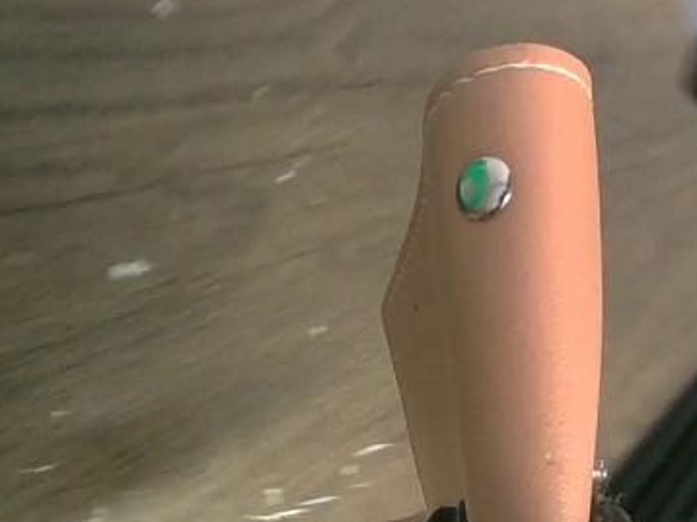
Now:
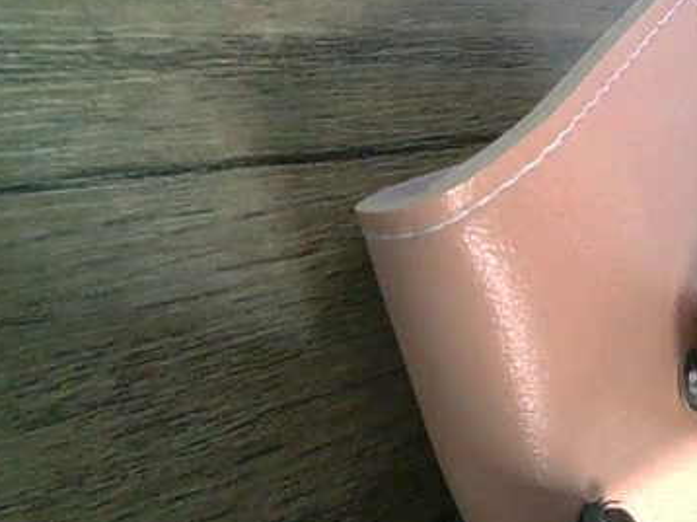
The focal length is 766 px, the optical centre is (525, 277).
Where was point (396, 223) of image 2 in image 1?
out of view
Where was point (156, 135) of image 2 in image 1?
out of view
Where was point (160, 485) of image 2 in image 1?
out of view
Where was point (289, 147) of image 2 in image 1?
out of view
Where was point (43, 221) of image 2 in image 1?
out of view
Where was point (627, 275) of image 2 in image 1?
out of view
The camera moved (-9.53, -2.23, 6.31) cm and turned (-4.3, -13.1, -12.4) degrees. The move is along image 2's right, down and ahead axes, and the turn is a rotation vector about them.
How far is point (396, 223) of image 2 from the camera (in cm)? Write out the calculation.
In image 1: out of view, so can't triangulate
Depth by eye ≈ 7.1 cm
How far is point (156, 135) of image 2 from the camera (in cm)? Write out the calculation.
In image 1: out of view, so can't triangulate
Depth by eye ≈ 7.2 cm
